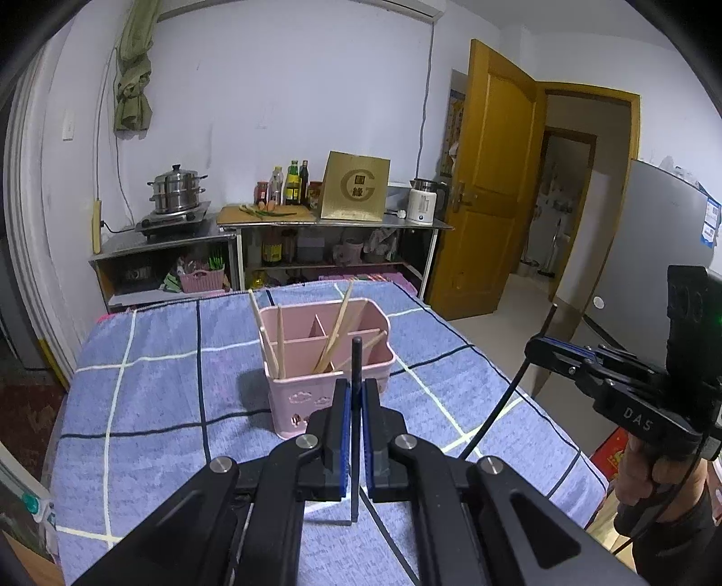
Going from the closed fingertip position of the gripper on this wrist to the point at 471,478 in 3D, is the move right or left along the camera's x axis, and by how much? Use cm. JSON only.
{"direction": "right", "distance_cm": 3.3}

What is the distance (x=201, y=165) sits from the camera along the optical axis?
3.880ft

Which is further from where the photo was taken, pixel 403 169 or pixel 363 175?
pixel 403 169

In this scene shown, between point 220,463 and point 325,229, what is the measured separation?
161.9 centimetres

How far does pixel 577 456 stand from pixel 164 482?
1.927 ft

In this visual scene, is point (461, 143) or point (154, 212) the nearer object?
point (154, 212)

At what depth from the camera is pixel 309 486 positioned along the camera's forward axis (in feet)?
0.218

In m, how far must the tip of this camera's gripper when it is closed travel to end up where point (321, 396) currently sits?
0.185

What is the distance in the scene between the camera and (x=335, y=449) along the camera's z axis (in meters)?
0.078

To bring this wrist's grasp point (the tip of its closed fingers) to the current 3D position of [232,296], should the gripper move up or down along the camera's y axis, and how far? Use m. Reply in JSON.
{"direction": "up", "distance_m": 0.076}

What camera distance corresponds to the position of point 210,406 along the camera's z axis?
0.337 m

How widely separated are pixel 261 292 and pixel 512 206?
180.8 cm

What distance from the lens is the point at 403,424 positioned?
0.090 m

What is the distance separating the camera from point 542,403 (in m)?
1.210

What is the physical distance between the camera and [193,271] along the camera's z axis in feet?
3.566

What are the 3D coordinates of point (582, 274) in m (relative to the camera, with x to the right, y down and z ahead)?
(2.400, -0.441, 2.219)

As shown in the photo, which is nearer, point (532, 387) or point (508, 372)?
point (532, 387)

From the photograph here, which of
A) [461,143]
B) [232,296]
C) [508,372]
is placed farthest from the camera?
[508,372]

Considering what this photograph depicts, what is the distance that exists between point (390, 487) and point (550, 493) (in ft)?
1.236

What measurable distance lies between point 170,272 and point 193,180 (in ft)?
1.450

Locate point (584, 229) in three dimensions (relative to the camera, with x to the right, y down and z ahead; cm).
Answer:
(237.2, -90.6, 208.2)

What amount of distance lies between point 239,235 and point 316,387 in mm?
1016

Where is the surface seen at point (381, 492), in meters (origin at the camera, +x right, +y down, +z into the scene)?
(0.007, 0.049, 0.066)

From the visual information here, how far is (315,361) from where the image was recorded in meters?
0.323

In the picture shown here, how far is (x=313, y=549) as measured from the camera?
0.671 feet

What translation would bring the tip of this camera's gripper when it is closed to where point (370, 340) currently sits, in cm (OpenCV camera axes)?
(1.5, -0.4, 21.2)

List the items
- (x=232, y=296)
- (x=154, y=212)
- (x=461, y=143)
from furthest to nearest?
(x=461, y=143) → (x=154, y=212) → (x=232, y=296)
